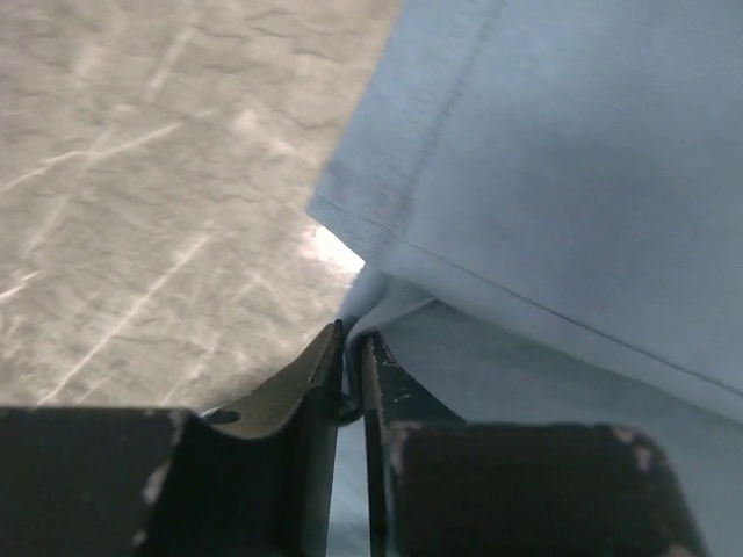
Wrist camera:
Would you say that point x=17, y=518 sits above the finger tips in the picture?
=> No.
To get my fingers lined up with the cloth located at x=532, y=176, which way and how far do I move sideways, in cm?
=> 4.8 centimeters to the right or so.
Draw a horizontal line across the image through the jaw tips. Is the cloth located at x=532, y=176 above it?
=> Yes.
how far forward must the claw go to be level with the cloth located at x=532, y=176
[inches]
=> Close to 0.6 inches.
